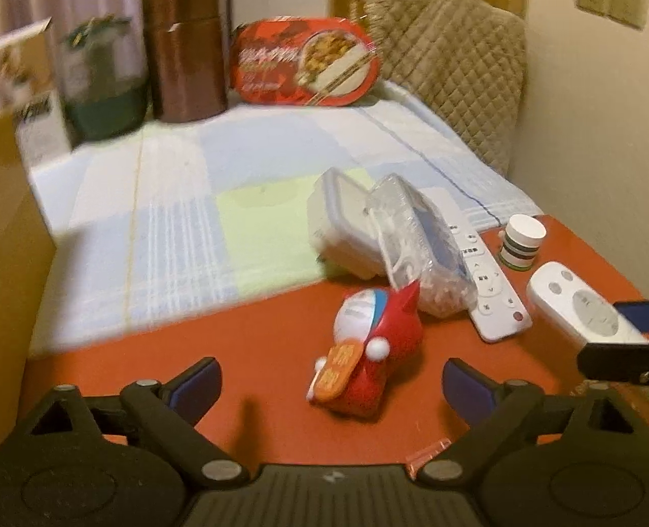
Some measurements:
Operator: is the checked cloth at pixel (180, 231) closer than 10 cm to the camera
Robot: No
Operator: Please report the distance between the lens and the spot at (446, 78).
Robot: 62.8 cm
Operator: What's the additional depth of the long white remote at pixel (487, 279) compared with the spot at (272, 396)?
Robot: 4.9 cm
Operator: Which of the spot at (388, 416) or the lidded plastic container at pixel (338, 231) is the shorter distance from the camera?
Robot: The spot at (388, 416)
